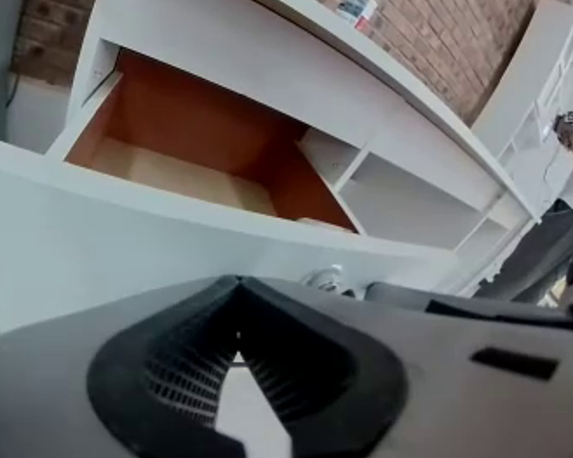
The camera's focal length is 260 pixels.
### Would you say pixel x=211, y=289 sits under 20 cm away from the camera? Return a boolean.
True

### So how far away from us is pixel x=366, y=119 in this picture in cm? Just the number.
28.2

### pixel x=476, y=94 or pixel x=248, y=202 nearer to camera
pixel x=248, y=202

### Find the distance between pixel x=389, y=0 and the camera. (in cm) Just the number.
71.1

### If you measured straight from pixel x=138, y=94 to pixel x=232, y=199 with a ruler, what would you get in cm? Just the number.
19.3

